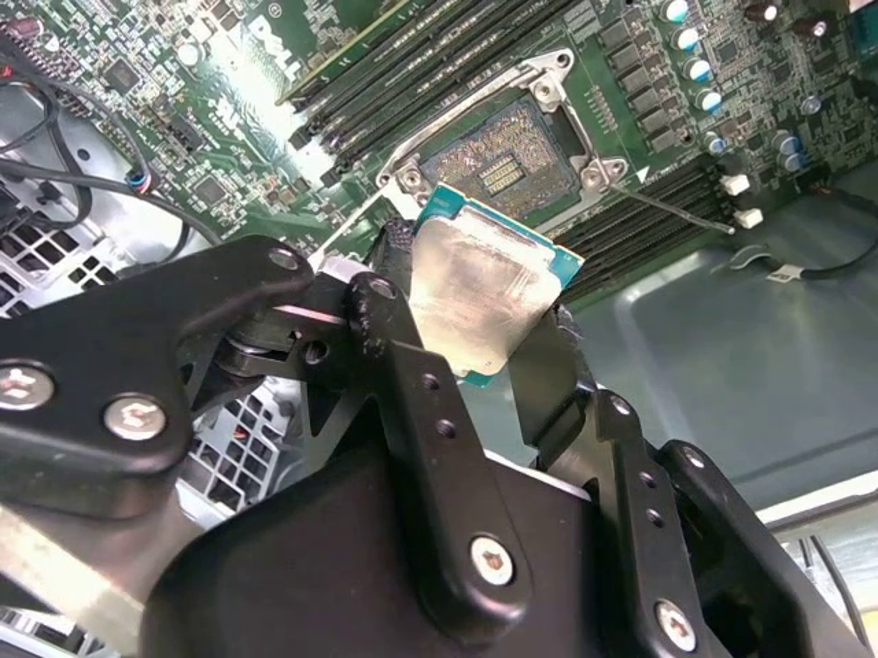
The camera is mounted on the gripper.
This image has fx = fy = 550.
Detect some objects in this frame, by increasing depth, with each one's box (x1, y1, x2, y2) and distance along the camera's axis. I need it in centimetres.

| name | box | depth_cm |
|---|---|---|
| cylindrical capacitor | [792, 16, 830, 40] | 21.0 |
| cylindrical capacitor | [671, 27, 700, 51] | 21.8 |
| cylindrical capacitor | [5, 16, 44, 41] | 22.3 |
| cylindrical capacitor | [683, 58, 712, 82] | 22.3 |
| cylindrical capacitor | [177, 41, 204, 67] | 22.9 |
| cylindrical capacitor | [693, 89, 722, 112] | 22.9 |
| black RAM slot | [333, 0, 573, 173] | 23.1 |
| black RAM slot | [320, 0, 527, 144] | 23.4 |
| black RAM slot | [294, 0, 473, 134] | 23.6 |
| black cable | [0, 158, 222, 245] | 23.7 |
| cylindrical capacitor | [771, 130, 801, 155] | 24.0 |
| cylindrical capacitor | [702, 132, 727, 155] | 24.2 |
| cylindrical capacitor | [778, 154, 807, 173] | 24.4 |
| green motherboard | [0, 0, 878, 256] | 24.4 |
| metal CPU socket | [421, 97, 579, 221] | 25.2 |
| black RAM slot | [557, 155, 733, 302] | 27.4 |

